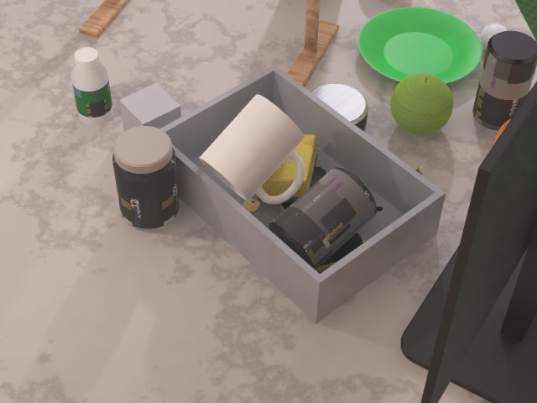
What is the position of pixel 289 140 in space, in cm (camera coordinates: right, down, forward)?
(2.5, -7.0, 112.0)

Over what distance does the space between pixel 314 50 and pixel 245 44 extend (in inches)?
4.29

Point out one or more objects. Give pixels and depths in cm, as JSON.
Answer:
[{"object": "plate", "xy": [419, 44], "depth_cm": 141.8}]

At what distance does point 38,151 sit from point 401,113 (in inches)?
18.69

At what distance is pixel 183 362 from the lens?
105.5 cm

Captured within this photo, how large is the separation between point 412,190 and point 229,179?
22.3cm

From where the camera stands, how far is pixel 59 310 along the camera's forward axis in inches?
43.28

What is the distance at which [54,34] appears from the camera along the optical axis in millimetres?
1431

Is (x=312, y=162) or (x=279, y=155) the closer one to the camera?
(x=279, y=155)

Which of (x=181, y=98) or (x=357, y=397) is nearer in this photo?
(x=357, y=397)

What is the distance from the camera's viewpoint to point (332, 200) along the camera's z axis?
109.3 cm

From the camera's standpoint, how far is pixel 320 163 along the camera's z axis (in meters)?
1.255

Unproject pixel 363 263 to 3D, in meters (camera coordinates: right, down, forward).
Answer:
(0.106, 0.069, 1.082)

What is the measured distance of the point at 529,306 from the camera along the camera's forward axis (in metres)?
1.020

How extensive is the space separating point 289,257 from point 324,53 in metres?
0.441

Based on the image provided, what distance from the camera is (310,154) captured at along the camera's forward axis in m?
1.199

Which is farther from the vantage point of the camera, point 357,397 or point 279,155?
point 279,155

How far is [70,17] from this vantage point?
1458mm
